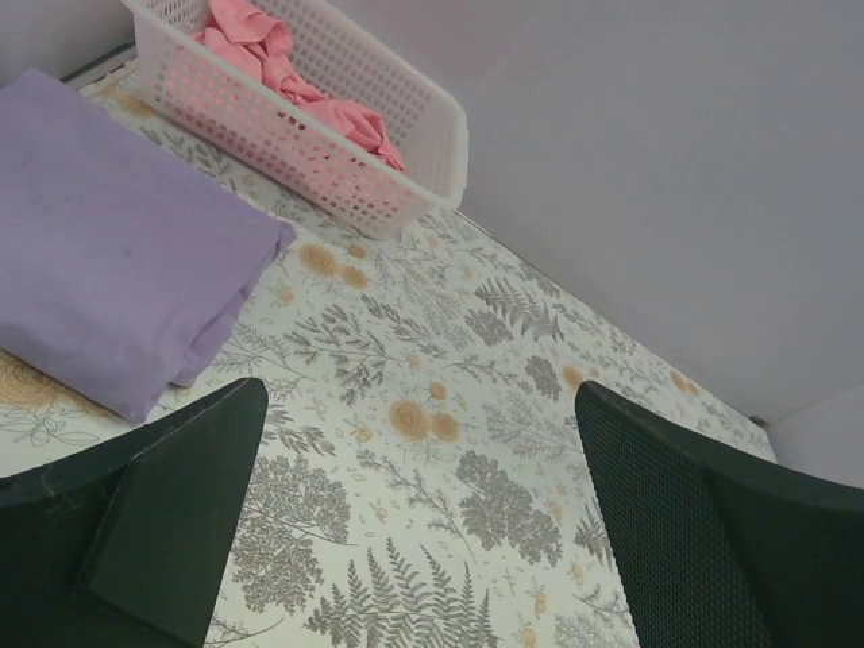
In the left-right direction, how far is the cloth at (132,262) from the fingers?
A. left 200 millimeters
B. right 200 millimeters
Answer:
A
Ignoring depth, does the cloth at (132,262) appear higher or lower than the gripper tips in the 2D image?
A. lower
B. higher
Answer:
B
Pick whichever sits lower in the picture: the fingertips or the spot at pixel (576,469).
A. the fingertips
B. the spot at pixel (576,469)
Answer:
B
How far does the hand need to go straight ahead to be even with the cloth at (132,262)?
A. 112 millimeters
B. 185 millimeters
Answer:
B
